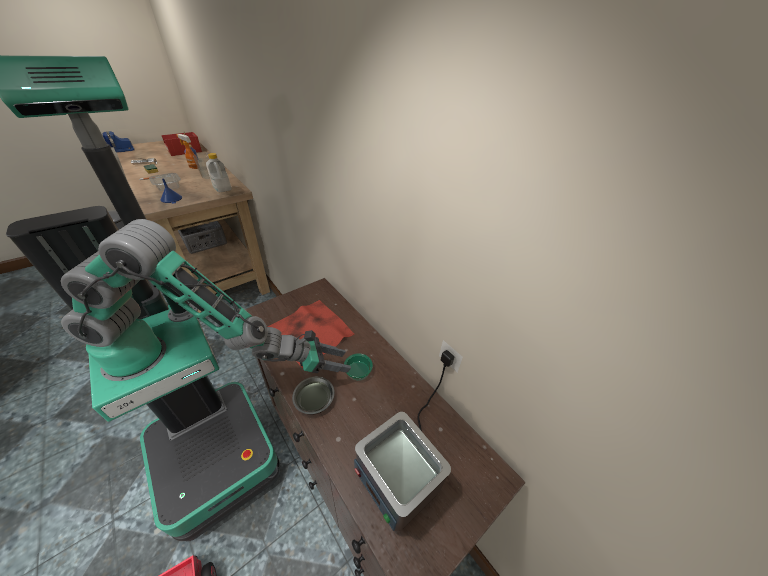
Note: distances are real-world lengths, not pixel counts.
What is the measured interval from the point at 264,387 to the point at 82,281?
4.596ft

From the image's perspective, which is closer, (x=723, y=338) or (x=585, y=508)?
(x=723, y=338)

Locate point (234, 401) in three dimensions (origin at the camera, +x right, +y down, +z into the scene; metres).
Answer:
(-0.759, 0.576, 1.544)

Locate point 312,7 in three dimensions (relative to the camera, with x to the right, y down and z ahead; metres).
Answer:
(-0.195, -0.765, 0.830)

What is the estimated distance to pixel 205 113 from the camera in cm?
220.7

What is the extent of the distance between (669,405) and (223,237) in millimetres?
2857

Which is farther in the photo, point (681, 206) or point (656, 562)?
point (656, 562)

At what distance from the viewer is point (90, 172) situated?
2.60m

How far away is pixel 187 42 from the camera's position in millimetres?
1901

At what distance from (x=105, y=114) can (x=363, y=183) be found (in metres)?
2.89

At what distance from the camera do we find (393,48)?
66.6 centimetres

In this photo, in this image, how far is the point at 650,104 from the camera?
38.3cm

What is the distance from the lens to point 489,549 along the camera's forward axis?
119.2 cm

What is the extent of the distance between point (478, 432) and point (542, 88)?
35.56 inches

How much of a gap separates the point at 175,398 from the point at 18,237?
800 millimetres

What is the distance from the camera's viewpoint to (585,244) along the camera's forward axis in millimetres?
504

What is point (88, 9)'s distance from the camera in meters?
2.15

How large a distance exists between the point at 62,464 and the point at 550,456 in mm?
2203

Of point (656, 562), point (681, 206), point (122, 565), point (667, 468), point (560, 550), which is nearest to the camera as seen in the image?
point (681, 206)

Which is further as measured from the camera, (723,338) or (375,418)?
(375,418)

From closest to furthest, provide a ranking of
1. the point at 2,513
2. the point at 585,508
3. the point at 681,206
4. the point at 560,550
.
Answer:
the point at 681,206 → the point at 585,508 → the point at 560,550 → the point at 2,513

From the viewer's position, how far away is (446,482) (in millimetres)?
822

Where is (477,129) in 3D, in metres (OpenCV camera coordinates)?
(0.178, -0.302, 0.580)
